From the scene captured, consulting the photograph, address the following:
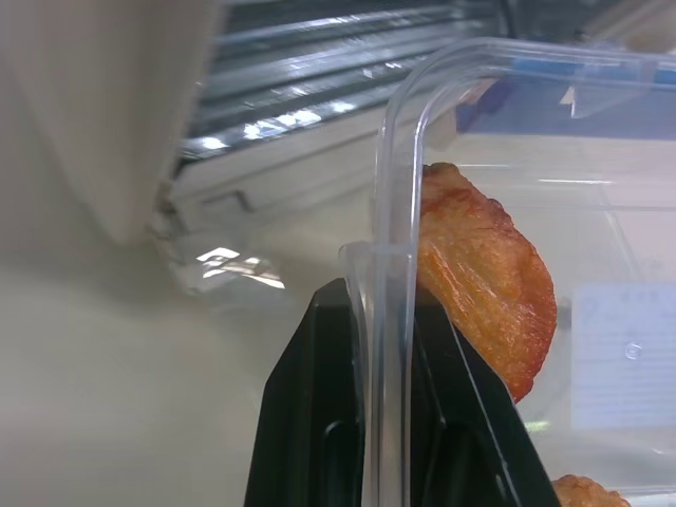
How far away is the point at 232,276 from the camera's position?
167 mm

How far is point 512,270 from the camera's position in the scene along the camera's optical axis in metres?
0.10

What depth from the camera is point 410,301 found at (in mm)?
80

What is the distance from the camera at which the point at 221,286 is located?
164mm

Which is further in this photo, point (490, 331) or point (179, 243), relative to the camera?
point (179, 243)

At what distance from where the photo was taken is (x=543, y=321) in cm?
10.2

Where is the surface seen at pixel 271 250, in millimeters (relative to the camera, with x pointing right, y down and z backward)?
(-27, -2, -174)

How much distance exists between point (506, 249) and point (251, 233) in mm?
104

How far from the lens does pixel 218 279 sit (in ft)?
0.54

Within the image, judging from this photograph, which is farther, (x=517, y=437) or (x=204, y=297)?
(x=204, y=297)

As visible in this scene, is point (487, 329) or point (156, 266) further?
point (156, 266)

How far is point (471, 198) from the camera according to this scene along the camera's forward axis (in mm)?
105

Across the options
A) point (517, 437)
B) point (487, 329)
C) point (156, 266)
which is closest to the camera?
point (517, 437)

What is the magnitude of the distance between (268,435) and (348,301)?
0.03m

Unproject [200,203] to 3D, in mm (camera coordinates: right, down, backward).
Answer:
(-54, -20, -163)

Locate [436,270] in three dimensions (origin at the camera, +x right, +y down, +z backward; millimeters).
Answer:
(22, 4, -94)

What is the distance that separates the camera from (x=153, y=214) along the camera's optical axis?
0.16 metres

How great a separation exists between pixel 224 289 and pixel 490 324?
10.6cm

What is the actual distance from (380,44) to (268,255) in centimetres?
10.6

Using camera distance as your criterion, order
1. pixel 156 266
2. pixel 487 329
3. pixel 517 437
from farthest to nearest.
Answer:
pixel 156 266 > pixel 487 329 > pixel 517 437

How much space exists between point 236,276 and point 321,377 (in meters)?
0.11

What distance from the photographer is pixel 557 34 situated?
231mm

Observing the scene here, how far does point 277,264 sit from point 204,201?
0.04 m
